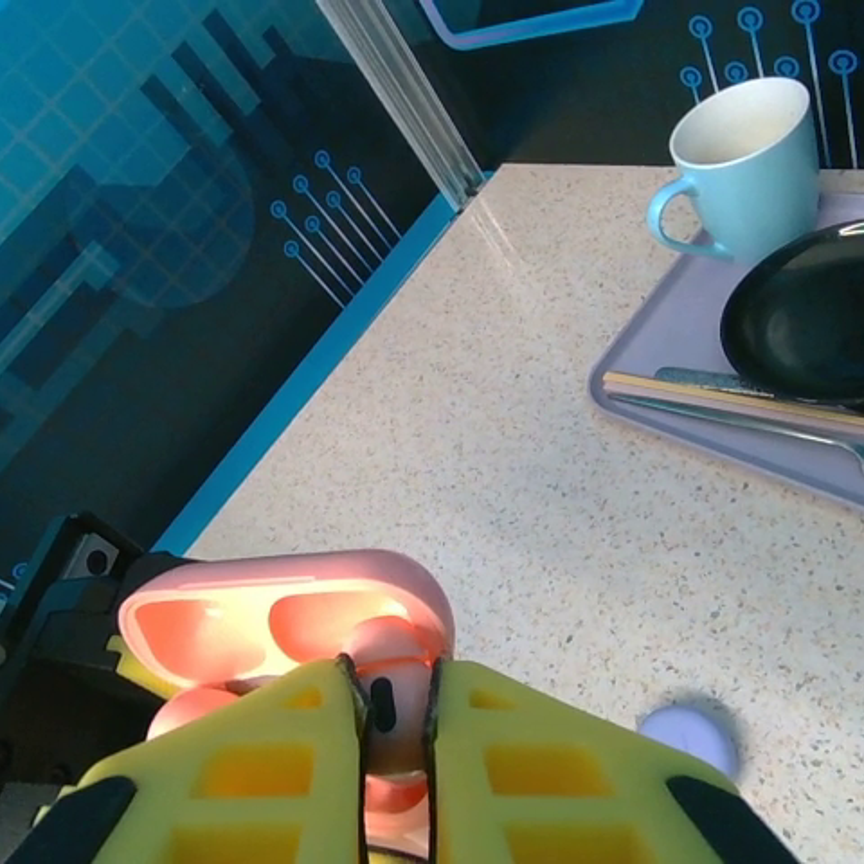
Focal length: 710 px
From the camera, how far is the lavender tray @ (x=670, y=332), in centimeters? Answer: ~51.6 centimeters
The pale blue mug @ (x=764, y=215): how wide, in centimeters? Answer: ~8.7 centimeters
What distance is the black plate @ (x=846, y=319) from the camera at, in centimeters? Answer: ~43.3 centimeters
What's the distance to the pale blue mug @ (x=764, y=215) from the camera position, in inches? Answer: ~18.3 inches
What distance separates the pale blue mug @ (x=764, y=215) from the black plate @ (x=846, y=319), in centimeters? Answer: ~8.8 centimeters
